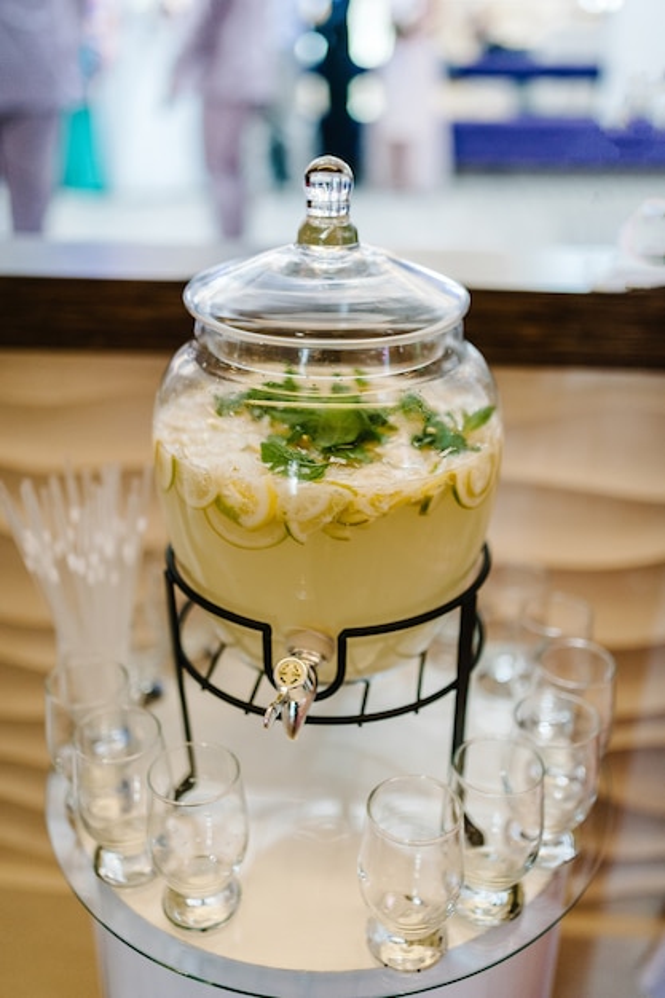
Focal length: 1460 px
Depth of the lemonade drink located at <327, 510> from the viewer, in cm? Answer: 80.7 cm
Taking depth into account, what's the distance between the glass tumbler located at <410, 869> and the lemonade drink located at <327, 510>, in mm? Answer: 216 mm
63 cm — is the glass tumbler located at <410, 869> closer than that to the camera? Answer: Nope
